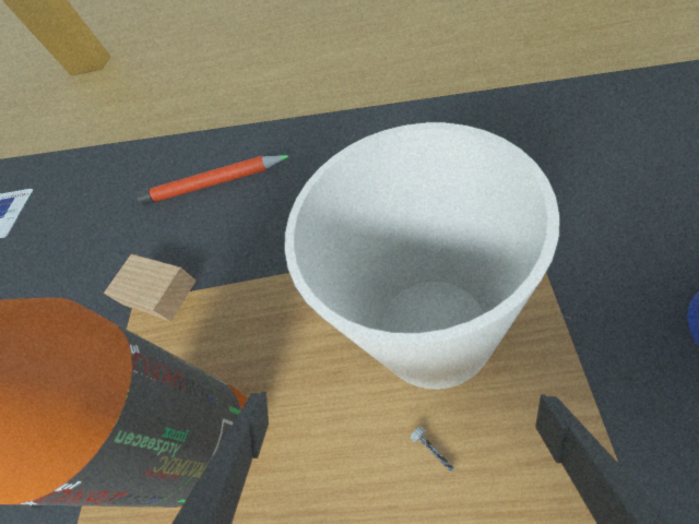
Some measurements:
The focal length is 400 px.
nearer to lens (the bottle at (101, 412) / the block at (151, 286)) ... the bottle
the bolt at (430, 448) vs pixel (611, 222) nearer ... the bolt at (430, 448)
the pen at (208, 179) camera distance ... 11.9 in
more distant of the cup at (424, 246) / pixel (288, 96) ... pixel (288, 96)
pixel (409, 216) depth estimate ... 7.1 in
